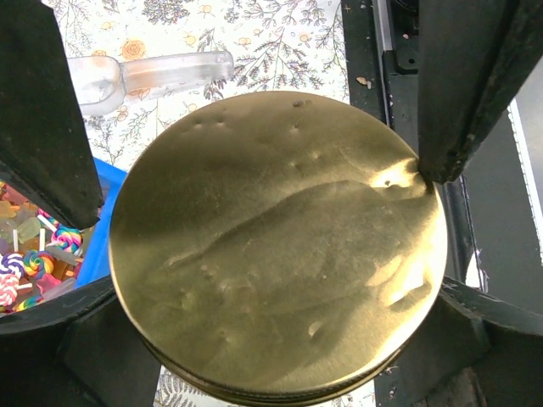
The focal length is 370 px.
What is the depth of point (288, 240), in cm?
8.5
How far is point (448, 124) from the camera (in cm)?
7.7
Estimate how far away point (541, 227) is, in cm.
33.5
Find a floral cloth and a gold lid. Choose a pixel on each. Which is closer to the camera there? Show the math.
Floral cloth: pixel (281, 34), depth ~ 41.4 cm
Gold lid: pixel (278, 239), depth ~ 8.6 cm
Compare the depths: 8.6 < 41.4
Closer to the camera: gold lid
